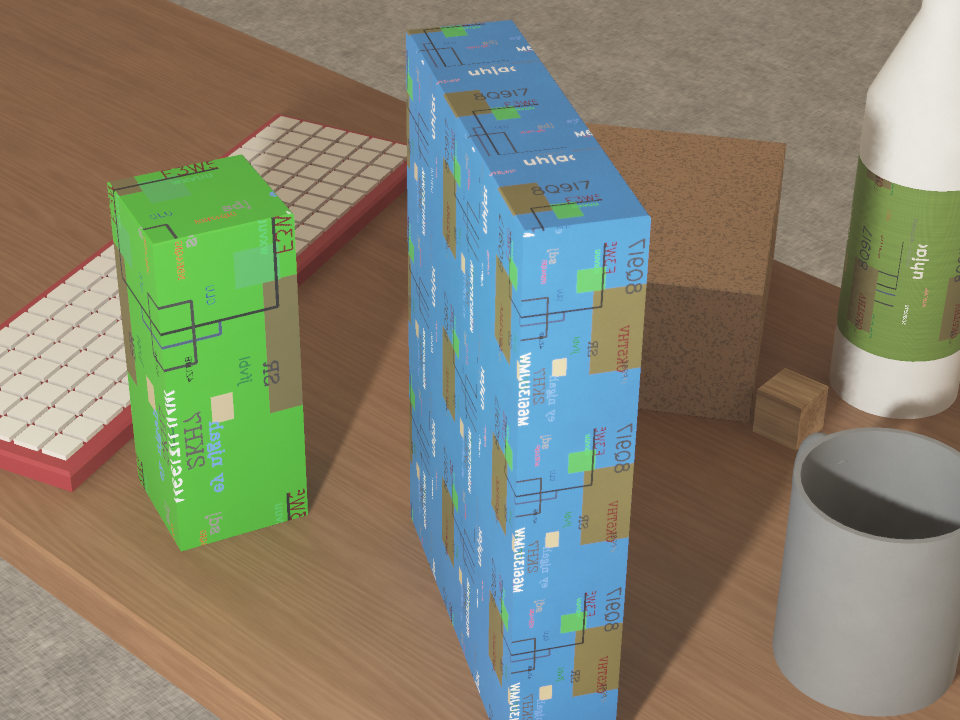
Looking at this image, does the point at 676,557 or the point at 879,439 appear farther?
the point at 676,557

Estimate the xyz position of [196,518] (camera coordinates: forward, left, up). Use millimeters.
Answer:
(1001, 148, -83)

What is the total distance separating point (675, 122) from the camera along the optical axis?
10.385 ft

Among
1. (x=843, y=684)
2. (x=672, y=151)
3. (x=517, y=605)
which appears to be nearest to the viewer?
(x=517, y=605)

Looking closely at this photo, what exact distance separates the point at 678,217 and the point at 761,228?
0.05 meters

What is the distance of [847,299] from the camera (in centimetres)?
110.6

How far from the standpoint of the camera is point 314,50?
338.6 cm

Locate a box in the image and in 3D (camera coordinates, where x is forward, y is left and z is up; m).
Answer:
[521, 369], at (0.759, -0.016, -0.004)

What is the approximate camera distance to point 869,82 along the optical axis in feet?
10.84

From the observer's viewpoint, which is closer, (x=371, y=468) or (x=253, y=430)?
(x=253, y=430)

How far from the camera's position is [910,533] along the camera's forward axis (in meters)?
0.95

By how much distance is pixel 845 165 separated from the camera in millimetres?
3045

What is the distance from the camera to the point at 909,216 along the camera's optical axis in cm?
104.8

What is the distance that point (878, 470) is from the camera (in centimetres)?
93.9

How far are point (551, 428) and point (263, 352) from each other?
9.25 inches

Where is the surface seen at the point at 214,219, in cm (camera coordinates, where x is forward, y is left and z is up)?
(92.7, 12.8, 6.8)

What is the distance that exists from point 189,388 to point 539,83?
0.25 m

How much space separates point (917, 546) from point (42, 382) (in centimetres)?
52.3
